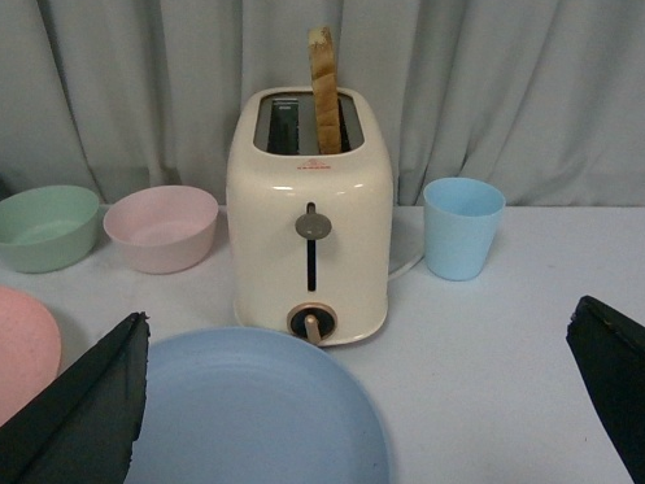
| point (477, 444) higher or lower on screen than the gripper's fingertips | lower |
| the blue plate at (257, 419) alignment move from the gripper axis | left by 3.7 cm and down by 25.3 cm |
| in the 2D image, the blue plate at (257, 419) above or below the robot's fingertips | below |
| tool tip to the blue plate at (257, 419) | 30.4 cm |
